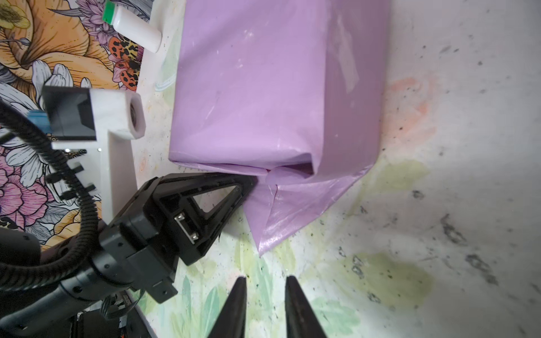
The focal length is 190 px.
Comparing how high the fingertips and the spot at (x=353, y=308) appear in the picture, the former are higher.
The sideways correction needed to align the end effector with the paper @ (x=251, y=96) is 5 millimetres to the left.
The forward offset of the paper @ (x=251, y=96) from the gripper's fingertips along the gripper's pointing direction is 39 millimetres.
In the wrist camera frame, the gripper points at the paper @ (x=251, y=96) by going up.
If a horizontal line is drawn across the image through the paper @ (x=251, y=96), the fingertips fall below it.
